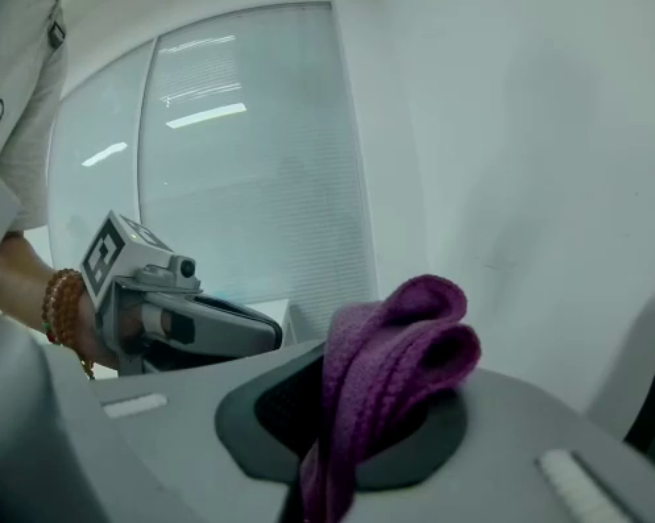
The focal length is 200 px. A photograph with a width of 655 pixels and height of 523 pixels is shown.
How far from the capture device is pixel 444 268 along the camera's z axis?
82.2 cm

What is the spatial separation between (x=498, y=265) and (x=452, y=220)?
11.01 inches

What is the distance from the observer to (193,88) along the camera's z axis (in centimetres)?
75.2

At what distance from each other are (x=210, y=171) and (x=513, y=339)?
4.577 ft

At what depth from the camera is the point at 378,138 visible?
83.0 centimetres

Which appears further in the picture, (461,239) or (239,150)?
(239,150)

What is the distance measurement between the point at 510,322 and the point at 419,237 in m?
0.550

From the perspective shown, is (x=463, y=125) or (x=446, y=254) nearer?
(x=463, y=125)

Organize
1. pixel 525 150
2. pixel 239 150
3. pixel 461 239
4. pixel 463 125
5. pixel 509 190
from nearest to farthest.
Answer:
pixel 525 150
pixel 509 190
pixel 463 125
pixel 461 239
pixel 239 150

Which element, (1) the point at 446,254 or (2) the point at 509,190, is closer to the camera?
(2) the point at 509,190

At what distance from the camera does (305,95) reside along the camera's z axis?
792mm

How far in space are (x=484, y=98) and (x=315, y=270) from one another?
94.7 cm

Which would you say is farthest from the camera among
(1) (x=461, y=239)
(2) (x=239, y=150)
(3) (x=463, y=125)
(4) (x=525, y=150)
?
(2) (x=239, y=150)

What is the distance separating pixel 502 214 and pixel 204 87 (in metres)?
1.473

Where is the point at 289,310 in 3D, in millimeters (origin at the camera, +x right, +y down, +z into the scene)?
(-182, 231, 937)

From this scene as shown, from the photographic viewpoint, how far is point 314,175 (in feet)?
2.836

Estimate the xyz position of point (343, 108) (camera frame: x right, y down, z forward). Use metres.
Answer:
(0.060, -0.745, 0.807)

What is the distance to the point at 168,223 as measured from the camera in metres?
0.876

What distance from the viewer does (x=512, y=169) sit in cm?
38.3

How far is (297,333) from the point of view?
983mm

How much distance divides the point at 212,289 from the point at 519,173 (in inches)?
50.89

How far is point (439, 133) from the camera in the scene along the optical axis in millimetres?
649

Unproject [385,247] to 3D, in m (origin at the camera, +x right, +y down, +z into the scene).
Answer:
(0.273, -0.067, 0.908)
